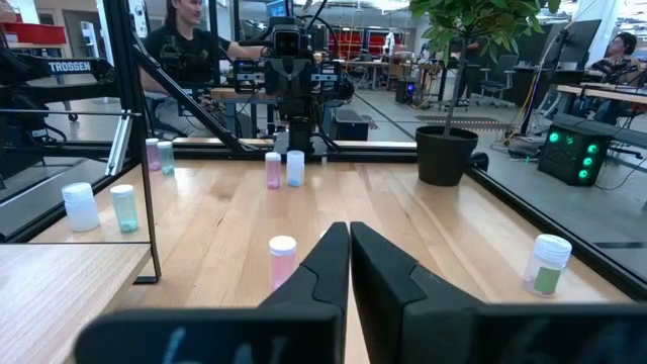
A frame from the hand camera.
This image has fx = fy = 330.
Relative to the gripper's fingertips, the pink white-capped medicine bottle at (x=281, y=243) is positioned 0.05 meters left, 0.12 meters down and 0.19 meters forward.
